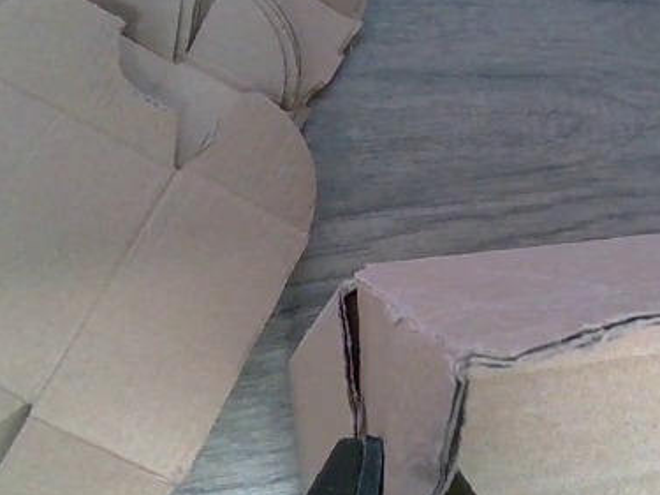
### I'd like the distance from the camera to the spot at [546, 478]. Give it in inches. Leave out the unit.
4.4

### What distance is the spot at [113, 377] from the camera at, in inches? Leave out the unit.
10.1

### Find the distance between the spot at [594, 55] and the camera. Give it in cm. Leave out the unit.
33.9

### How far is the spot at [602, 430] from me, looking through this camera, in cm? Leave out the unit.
11.4

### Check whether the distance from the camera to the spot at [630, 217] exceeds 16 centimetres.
Yes

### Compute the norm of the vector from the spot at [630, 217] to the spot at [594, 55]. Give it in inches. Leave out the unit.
3.4

